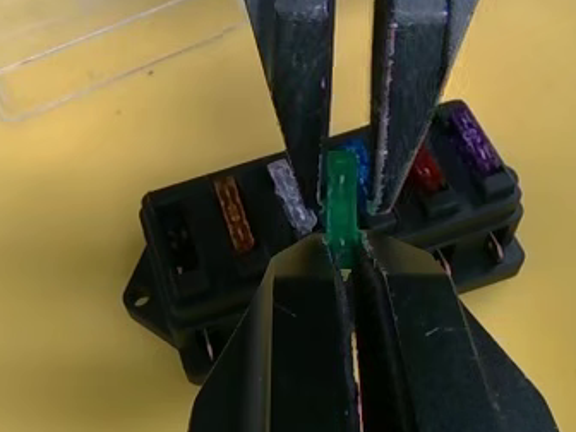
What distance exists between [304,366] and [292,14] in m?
0.050

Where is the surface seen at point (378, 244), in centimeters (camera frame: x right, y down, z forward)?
(1.1, 0.4, 8.7)

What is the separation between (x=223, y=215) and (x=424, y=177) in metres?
0.050

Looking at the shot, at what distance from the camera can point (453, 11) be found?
9.3cm

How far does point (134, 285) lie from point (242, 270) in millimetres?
36

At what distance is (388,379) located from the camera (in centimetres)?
6.8

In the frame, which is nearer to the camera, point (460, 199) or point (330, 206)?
point (330, 206)

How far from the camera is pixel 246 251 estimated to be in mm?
159

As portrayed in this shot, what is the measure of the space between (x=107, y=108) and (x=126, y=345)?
81mm

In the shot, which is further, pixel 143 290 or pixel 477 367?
pixel 143 290

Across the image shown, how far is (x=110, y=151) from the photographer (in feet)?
0.693

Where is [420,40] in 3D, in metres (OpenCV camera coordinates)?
(0.018, -0.024, 0.093)

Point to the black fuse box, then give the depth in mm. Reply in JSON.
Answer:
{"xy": [191, 258], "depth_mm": 161}

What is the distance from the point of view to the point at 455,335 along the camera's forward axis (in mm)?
70

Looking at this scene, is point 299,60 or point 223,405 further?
point 299,60

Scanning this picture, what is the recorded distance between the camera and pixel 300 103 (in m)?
0.096

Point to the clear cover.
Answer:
[98, 18]

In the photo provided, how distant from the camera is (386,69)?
9.4 centimetres

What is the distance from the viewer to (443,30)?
93 millimetres
